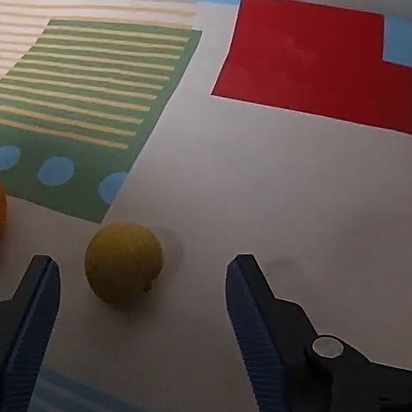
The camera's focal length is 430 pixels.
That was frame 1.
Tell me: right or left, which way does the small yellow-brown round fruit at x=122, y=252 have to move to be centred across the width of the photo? Right
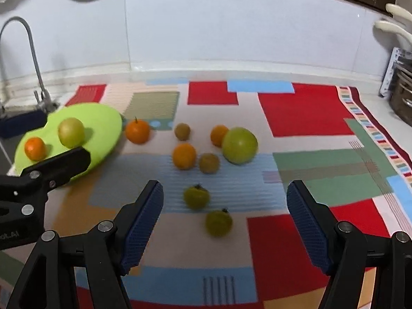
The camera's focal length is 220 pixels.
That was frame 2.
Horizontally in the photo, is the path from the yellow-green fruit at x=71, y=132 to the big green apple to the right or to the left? Right
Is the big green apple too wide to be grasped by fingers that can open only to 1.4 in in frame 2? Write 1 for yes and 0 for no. 1
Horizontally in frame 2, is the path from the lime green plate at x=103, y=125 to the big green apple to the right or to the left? Right
